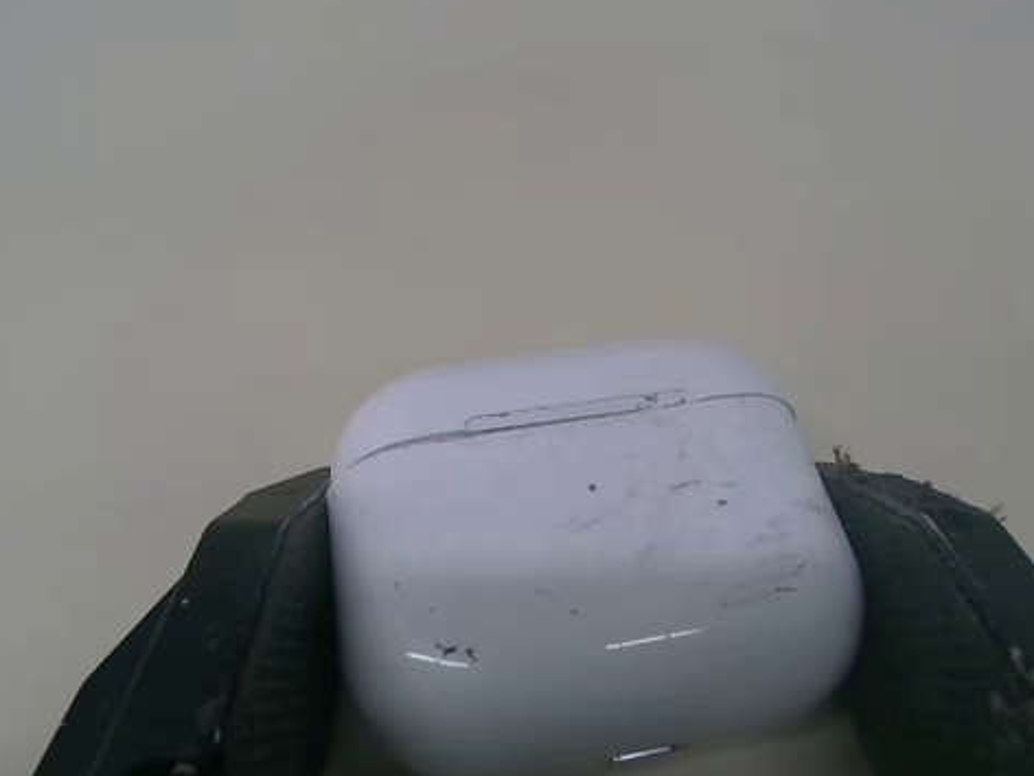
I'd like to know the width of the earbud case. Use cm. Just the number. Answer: 4.8
